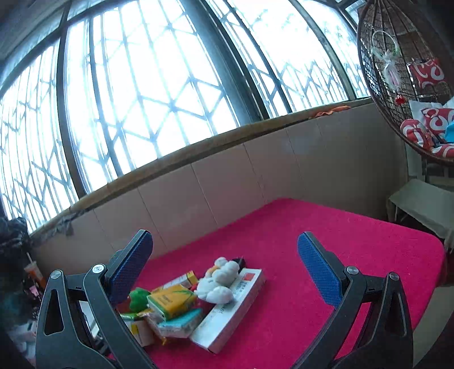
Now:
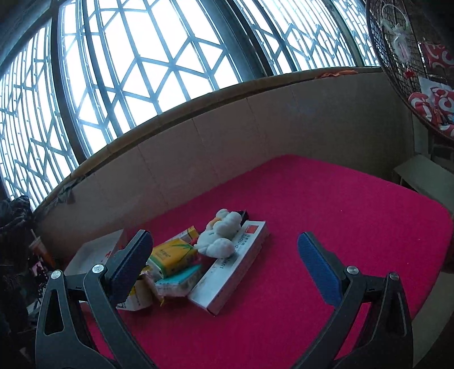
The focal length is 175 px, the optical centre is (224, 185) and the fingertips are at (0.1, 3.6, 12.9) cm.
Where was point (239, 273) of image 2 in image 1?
[238, 316]
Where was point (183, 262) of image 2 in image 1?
[184, 307]
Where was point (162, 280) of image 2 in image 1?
[165, 323]
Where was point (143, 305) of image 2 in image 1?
[145, 343]
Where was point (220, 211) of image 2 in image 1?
[218, 260]
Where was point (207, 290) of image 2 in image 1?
[208, 332]
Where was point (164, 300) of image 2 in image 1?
[166, 340]
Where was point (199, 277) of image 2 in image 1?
[199, 321]
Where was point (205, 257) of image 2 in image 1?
[205, 302]
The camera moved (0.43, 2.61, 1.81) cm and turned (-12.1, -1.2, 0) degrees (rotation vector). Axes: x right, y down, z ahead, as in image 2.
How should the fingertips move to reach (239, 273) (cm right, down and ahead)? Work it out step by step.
Same point in image 1: (238, 316)
Lens distortion: too large to triangulate
Depth by eye ~ 23.0 cm
Right of the camera ~ 2.2 cm
Down from the camera ~ 12.9 cm
From the fingertips = (right, down, depth) - fingertips = (2.2, 12.9, 23.0) - (0.1, 3.6, 12.9) = (2.1, 9.3, 10.1) cm
Is that point where the fingertips would close? no
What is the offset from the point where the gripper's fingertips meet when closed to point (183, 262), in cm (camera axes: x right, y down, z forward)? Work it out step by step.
Same point in image 1: (184, 307)
Lens distortion: too large to triangulate
Depth by eye ~ 24.7 cm
Right of the camera ~ -6.5 cm
Down from the camera ~ 12.0 cm
From the fingertips = (right, down, depth) - fingertips = (-6.5, 12.0, 24.7) - (0.1, 3.6, 12.9) = (-6.6, 8.4, 11.8) cm
Is that point where the fingertips would close? no
